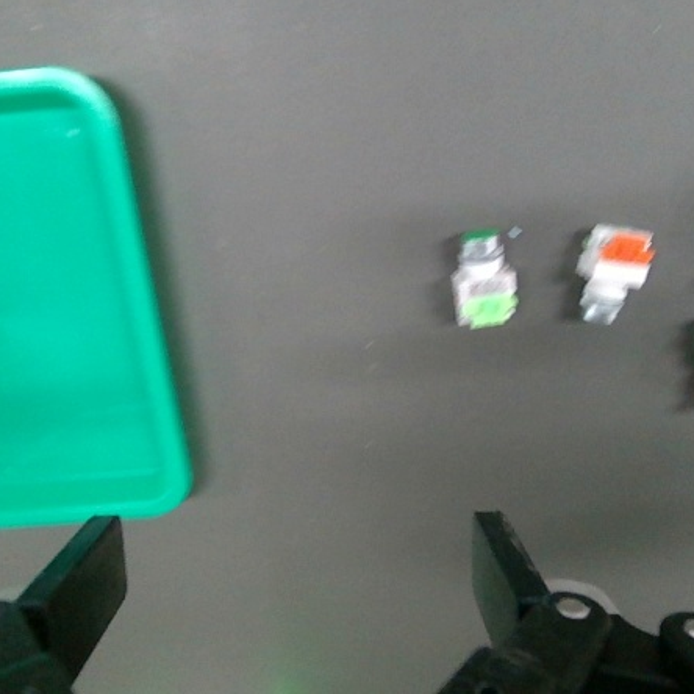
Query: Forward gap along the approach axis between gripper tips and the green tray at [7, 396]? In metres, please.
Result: 0.306 m ahead.
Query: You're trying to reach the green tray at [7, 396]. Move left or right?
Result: I'd say left.
